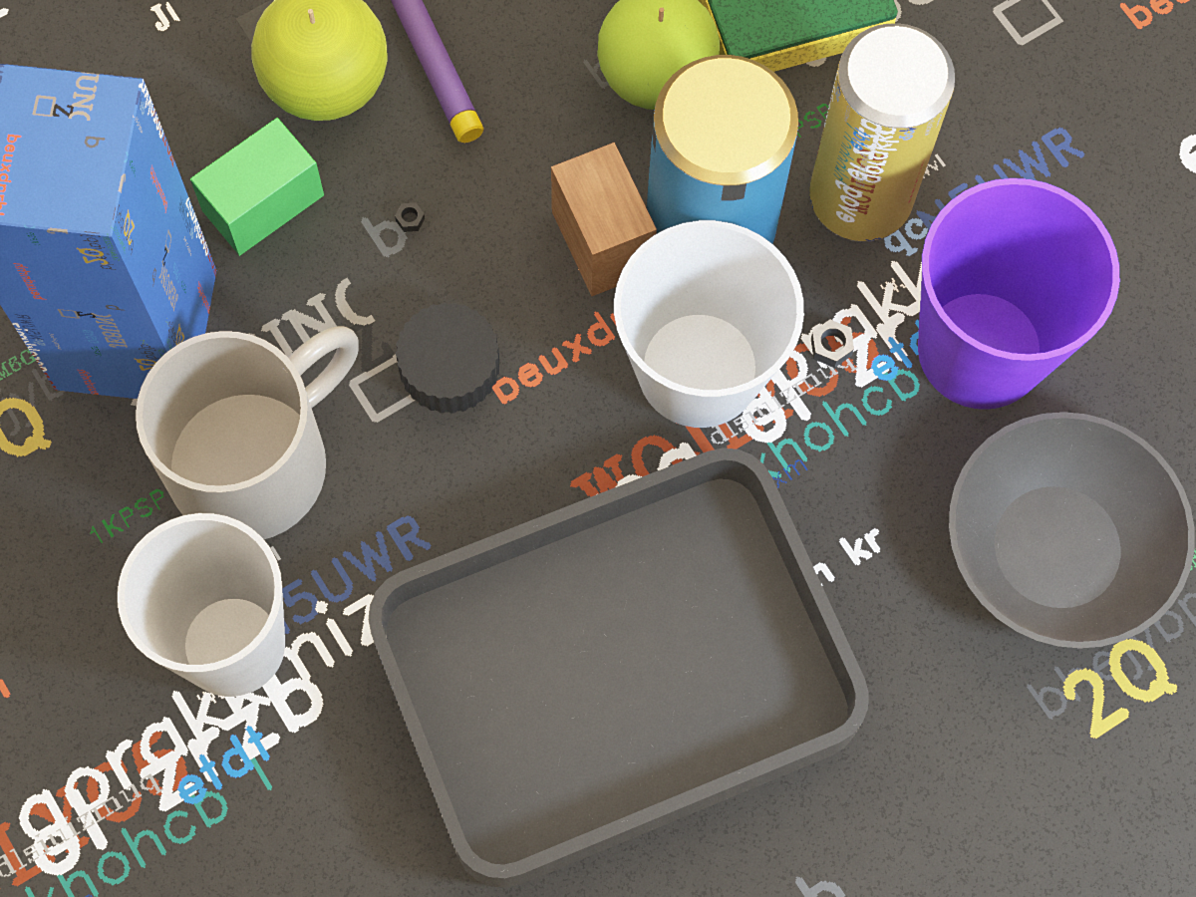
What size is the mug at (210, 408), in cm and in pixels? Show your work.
Real size ≈ 8.4 cm
Opposite edges: (141, 390), (320, 437)
Apparent size = √((320 − 141)² + (437 − 390)²) = 185 px
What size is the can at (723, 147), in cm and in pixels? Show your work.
Real size ≈ 7.6 cm
Opposite edges: (717, 220), (731, 55)
Apparent size = √((731 − 717)² + (220 − 55)²) = 166 px
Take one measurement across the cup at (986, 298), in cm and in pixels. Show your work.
Real size ≈ 11.1 cm
Opposite edges: (919, 357), (1090, 209)
Apparent size = √((1090 − 919)² + (357 − 209)²) = 226 px
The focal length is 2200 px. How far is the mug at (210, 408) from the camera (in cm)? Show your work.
Distance from the camera = focal length × real size ÷ apparent size = 2200 × 8.4 ÷ 185 = 99.9 cm
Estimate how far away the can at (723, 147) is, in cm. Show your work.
Distance from the camera = focal length × real size ÷ apparent size = 2200 × 7.6 ÷ 166 = 100.7 cm
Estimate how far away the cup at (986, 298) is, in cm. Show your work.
Distance from the camera = focal length × real size ÷ apparent size = 2200 × 11.1 ÷ 226 = 108.1 cm
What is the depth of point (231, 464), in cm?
106.5
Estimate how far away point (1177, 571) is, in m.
1.025
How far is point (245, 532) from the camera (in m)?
0.956
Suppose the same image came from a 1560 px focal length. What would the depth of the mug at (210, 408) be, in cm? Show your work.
Distance from the camera = focal length × real size ÷ apparent size = 1560 × 8.4 ÷ 185 = 70.8 cm
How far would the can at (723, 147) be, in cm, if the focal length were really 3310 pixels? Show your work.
Distance from the camera = focal length × real size ÷ apparent size = 3310 × 7.6 ÷ 166 = 151.5 cm
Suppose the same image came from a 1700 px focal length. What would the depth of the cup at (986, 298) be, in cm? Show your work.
Distance from the camera = focal length × real size ÷ apparent size = 1700 × 11.1 ÷ 226 = 83.5 cm
